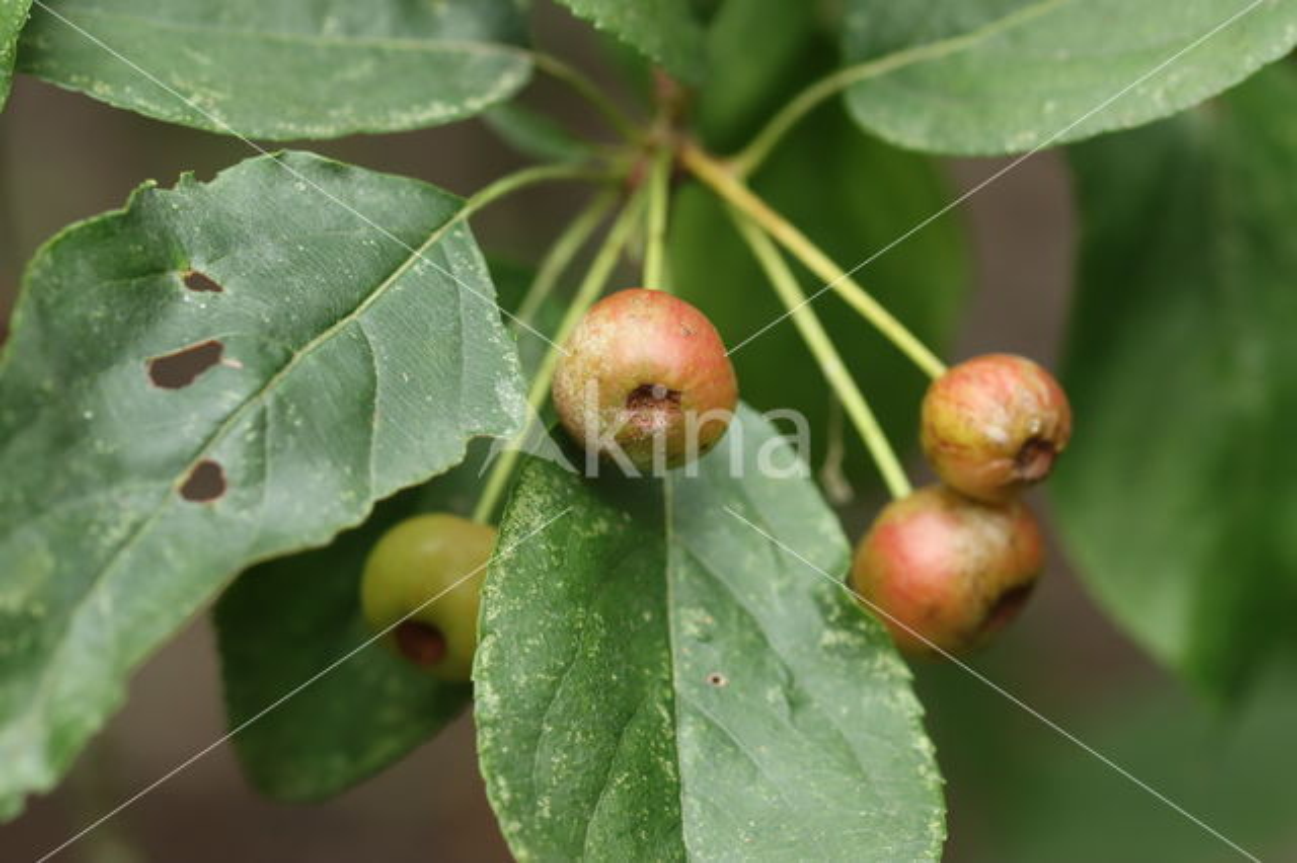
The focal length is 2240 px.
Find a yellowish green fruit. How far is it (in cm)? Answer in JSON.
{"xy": [428, 590], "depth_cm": 15.2}
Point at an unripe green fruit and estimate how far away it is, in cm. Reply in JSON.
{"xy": [947, 570], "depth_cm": 15.2}
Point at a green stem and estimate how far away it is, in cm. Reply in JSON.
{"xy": [554, 353], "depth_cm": 16.0}
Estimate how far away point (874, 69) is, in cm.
17.6
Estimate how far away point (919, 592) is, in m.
0.15
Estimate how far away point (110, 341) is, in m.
0.13
